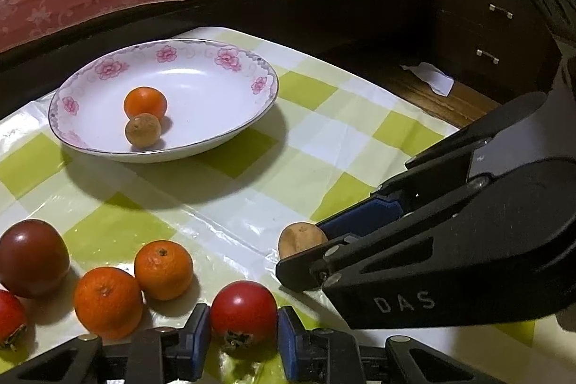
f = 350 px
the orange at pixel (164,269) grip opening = 2.9 cm
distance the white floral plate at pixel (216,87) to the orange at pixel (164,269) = 19.5 cm
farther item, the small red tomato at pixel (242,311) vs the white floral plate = the white floral plate
